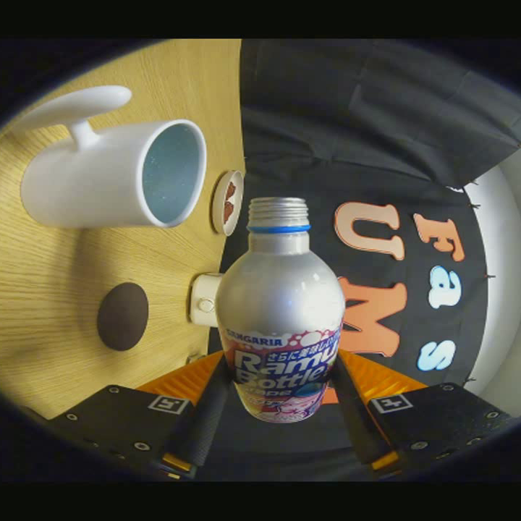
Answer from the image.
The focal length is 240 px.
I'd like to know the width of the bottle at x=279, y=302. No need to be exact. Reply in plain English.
About 0.06 m, judging by the image.
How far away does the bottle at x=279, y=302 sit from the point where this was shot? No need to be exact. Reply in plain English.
0.09 m, roughly.
